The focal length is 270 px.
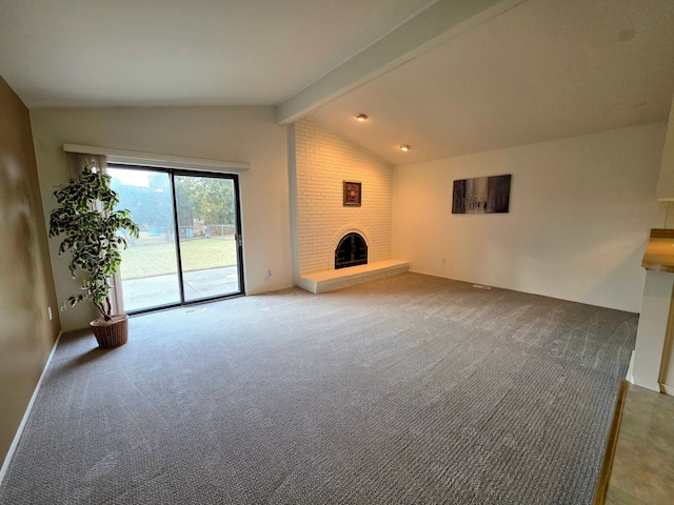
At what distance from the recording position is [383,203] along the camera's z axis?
6094 millimetres

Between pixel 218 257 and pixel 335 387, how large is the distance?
302 centimetres

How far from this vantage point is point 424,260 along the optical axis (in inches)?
229

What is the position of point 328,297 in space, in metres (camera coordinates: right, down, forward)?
(-0.14, 0.70, 4.29)

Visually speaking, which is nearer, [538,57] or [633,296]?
[538,57]

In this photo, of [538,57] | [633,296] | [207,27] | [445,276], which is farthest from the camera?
[445,276]

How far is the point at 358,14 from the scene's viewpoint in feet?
7.38

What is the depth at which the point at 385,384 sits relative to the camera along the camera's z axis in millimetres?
2084

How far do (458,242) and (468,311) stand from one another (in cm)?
197

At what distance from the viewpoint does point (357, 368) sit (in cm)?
230

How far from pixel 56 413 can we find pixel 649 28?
5.09 meters

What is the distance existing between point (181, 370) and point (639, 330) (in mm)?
3321

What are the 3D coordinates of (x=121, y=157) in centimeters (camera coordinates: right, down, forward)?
(-248, -110, 314)

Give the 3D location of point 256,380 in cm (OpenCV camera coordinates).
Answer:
(-64, 102, 216)

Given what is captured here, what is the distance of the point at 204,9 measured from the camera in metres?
1.80

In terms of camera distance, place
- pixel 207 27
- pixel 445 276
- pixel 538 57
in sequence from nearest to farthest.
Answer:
1. pixel 207 27
2. pixel 538 57
3. pixel 445 276

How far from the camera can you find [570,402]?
1867mm

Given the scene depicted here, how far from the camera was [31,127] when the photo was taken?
2664mm

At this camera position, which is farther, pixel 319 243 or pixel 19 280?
pixel 319 243

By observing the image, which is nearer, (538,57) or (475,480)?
(475,480)

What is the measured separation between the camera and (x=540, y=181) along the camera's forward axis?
13.5 feet

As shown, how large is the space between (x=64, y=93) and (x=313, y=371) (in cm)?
337

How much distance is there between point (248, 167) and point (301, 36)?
211 cm
